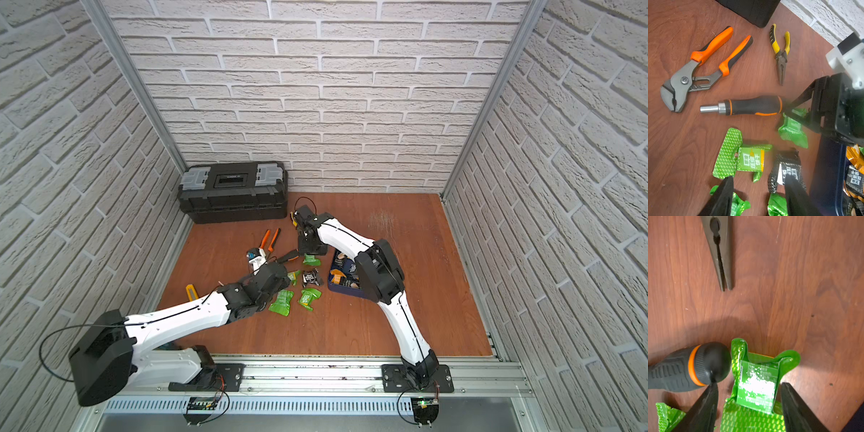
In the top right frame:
Q: Is the black packet at (788,168) within a radius of 50 millimetres around the gripper fingertips? Return a boolean.
A: false
